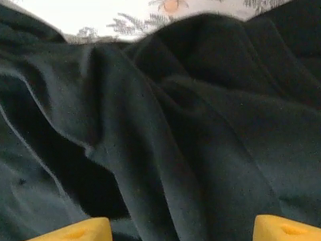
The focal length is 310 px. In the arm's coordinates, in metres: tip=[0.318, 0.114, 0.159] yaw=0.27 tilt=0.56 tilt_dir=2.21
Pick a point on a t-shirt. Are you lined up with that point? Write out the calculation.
T-shirt: pixel (224, 120)
Going straight down, the gripper lands at: (200, 206)
Gap right in the picture ≈ 0.010 m
Gap up in the picture ≈ 0.036 m
Picture right, in the arm's axes = (cos(yaw), sin(yaw)) = (cos(0.27), sin(0.27)) = (0.964, 0.267)
Picture up, in the arm's axes = (-sin(yaw), cos(yaw)) = (-0.267, 0.964)
Move = gap right × picture right + gap up × picture up = 0.010 × (0.964, 0.267) + 0.036 × (-0.267, 0.964) = (0.000, 0.037) m
New position = tip + move = (0.318, 0.114) + (0.000, 0.037) = (0.318, 0.151) m
Length of the move = √(0.000² + 0.037²) = 0.037 m
Lined up (within 0.02 m)? 0.037 ≥ 0.02, so no
